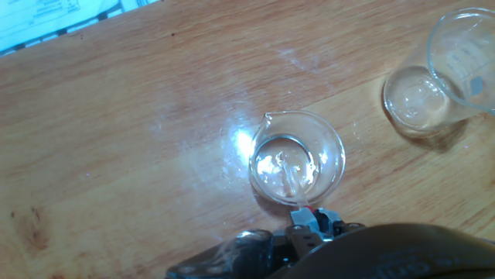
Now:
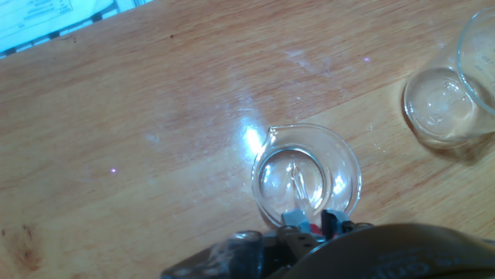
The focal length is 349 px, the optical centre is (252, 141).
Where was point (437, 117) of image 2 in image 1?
[413, 110]
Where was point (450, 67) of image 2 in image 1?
[425, 66]
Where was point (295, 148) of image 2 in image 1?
[286, 136]
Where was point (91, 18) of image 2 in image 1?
[97, 17]
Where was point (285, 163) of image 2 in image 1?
[277, 150]
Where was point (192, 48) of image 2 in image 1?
[191, 45]
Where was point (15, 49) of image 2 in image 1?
[24, 44]
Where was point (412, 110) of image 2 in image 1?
[391, 104]
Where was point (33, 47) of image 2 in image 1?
[42, 43]
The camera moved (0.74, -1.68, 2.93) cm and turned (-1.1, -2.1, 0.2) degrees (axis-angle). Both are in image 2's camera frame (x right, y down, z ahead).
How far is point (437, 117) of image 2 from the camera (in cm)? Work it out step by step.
Match in image 1: (413, 110)
Lens distortion: small
With the camera's turn undone = (413, 110) rotated by (1.1, 2.1, -0.2) degrees = (429, 102)
Parallax in y = 102 − 117 = -15 px
Pixels from centre = 102 − 141 = -39 px
Depth = (focal length × move down − pixels from centre × move ahead) ÷ parallax = (349 × (-1.68) − (-39) × 2.93) ÷ (-15) = (-586.32 − (-114.27)) ÷ (-15) = -472.05 ÷ (-15) = 31.5 cm
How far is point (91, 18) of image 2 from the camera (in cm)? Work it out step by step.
Match in image 1: (97, 17)
Lens distortion: small
With the camera's turn undone = (97, 17) rotated by (1.1, 2.1, -0.2) degrees = (111, 12)
Parallax in x = 111 − 91 = 20 px
Pixels from centre = 111 − 252 = -141 px
Depth = (focal length × move right − pixels from centre × move ahead) ÷ parallax = (349 × 0.74 − (-141) × 2.93) ÷ 20 = (258.26 − (-413.13)) ÷ 20 = 671.39 ÷ 20 = 33.6 cm
